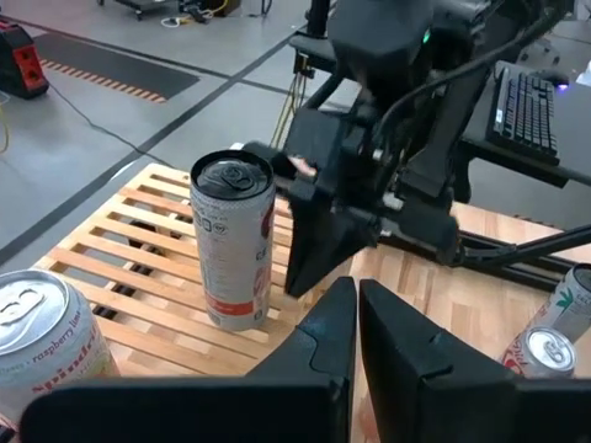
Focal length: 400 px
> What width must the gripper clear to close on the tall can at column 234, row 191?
5.1 cm
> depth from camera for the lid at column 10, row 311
20.6 cm
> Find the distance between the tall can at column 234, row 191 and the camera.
25.3 cm
